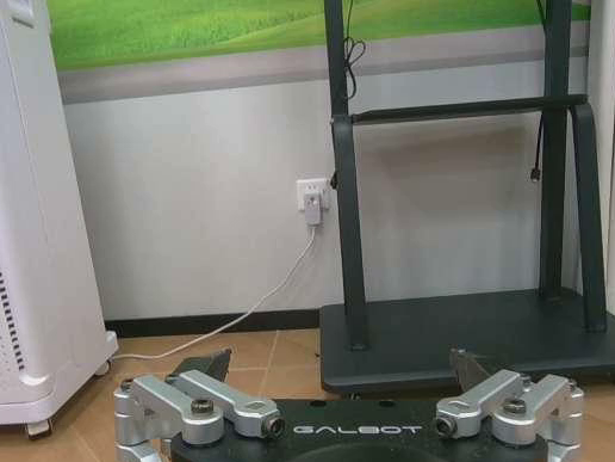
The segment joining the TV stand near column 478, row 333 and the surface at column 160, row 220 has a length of 89.7 centimetres.
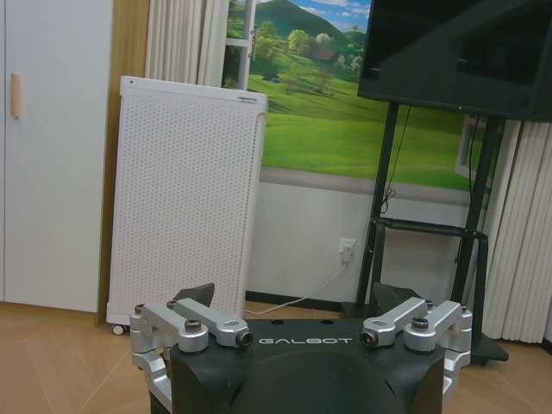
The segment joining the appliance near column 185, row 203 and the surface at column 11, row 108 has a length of 77.1 centimetres.
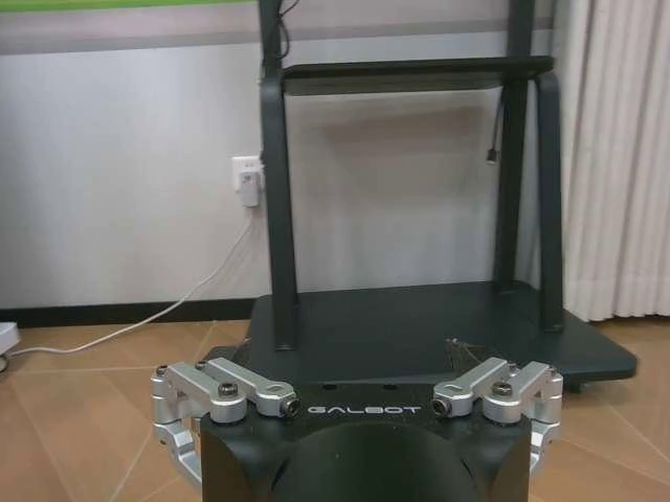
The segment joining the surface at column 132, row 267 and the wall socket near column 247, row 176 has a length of 40.3 centimetres.
